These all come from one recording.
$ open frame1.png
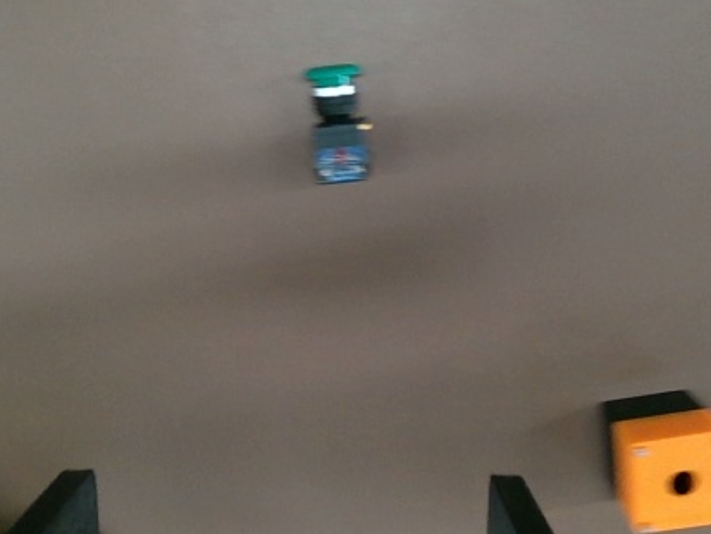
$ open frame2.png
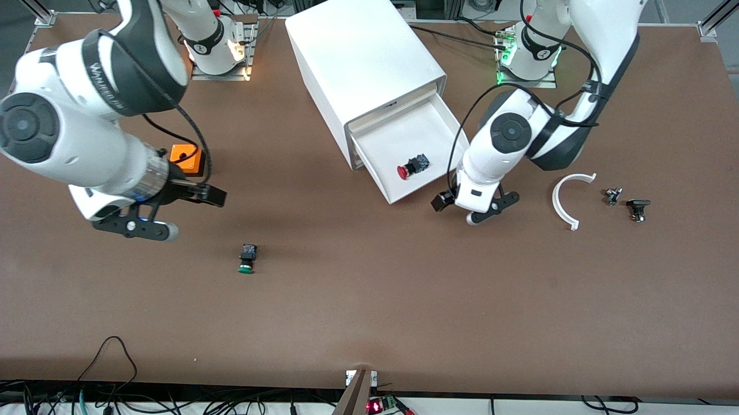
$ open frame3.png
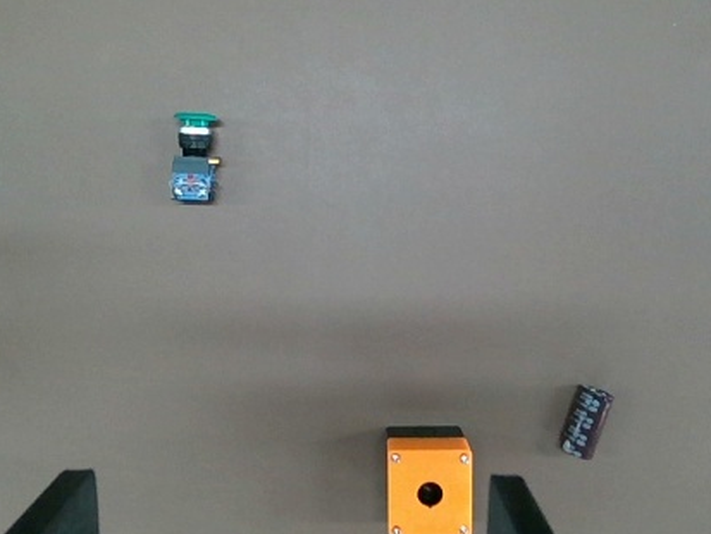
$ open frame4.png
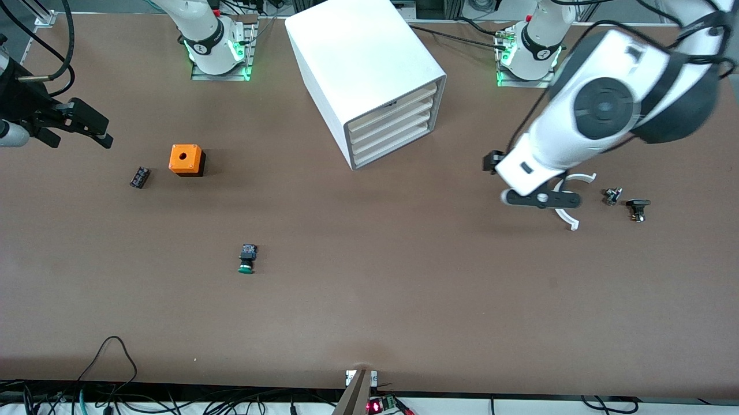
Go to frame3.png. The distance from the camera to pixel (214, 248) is 0.623 meters.
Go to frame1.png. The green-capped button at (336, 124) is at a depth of 0.451 meters.
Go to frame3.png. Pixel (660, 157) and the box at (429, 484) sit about 0.360 meters from each other.
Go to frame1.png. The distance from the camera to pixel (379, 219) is 0.497 meters.
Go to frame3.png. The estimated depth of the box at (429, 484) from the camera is 0.588 meters.
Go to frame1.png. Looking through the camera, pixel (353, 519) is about 0.575 meters away.
